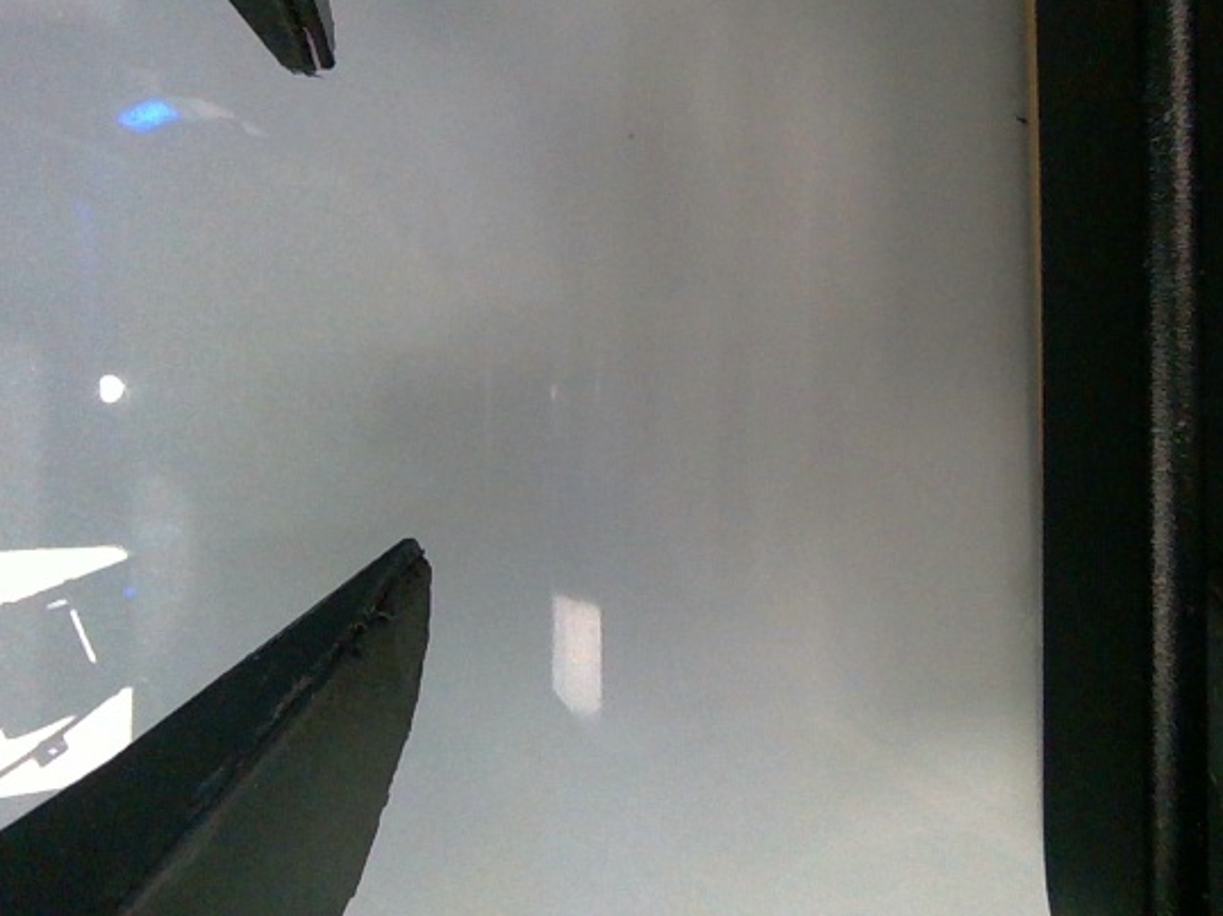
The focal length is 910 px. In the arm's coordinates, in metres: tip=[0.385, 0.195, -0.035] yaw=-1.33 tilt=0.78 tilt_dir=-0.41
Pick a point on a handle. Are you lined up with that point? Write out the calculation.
Handle: at (1171, 396)
Spot straight below the gripper: (480, 505)
Offset right in the image ≈ 0.006 m
Offset up in the image ≈ 0.020 m
Image right, in the arm's axes = (cos(yaw), sin(yaw)) = (cos(-1.33), sin(-1.33)) = (0.238, -0.971)
Image up, in the arm's axes = (-sin(yaw), cos(yaw)) = (0.971, 0.238)
Move = offset right · image right + offset up · image up = 0.006 · (0.238, -0.971) + 0.020 · (0.971, 0.238) = (0.021, -0.001) m
Target = tip + move = (0.385, 0.195) + (0.021, -0.001) = (0.406, 0.194) m
Distance to move = √(0.021² + (-0.001)²) = 0.021 m
Lined up (within 0.02 m)? 0.021 ≥ 0.02, so no
